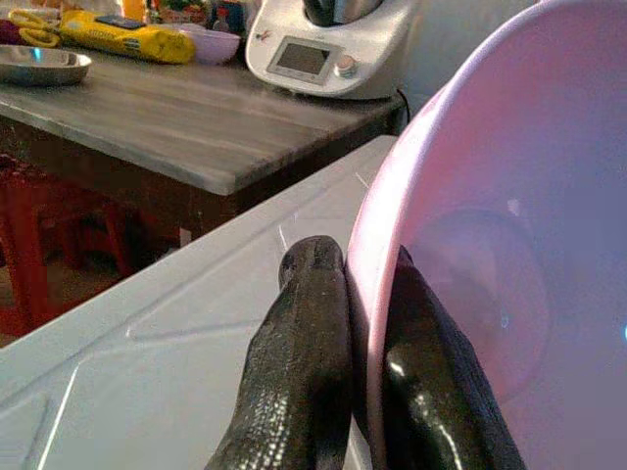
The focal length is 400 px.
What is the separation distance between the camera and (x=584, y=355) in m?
0.14

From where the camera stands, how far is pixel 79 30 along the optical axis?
80.7 centimetres

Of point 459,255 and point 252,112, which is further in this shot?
point 252,112

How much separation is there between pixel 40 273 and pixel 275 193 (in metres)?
0.75

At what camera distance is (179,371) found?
0.552 ft

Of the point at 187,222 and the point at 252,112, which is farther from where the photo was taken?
the point at 252,112

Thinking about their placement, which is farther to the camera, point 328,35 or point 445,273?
point 328,35

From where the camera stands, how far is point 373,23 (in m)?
0.68

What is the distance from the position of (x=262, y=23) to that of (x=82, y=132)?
47.6cm

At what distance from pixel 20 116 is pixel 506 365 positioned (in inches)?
21.03

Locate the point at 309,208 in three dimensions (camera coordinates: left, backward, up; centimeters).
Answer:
(0.2, -33.4, 1.8)

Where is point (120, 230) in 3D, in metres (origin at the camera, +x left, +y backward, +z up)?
(0.512, -1.052, -0.004)

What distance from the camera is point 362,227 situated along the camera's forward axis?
0.08 m

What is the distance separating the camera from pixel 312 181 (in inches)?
15.28

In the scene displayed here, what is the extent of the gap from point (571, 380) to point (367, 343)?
122 millimetres

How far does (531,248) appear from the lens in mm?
142

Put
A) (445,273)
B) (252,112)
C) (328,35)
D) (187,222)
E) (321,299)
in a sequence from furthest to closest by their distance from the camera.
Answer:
(328,35), (252,112), (187,222), (445,273), (321,299)

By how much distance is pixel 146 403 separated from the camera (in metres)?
0.15

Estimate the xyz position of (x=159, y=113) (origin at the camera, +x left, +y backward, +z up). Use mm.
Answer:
(192, -495, 146)

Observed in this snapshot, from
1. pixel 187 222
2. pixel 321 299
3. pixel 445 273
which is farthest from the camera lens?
pixel 187 222

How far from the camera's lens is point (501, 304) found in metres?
0.14

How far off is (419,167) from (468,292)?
8.3 cm
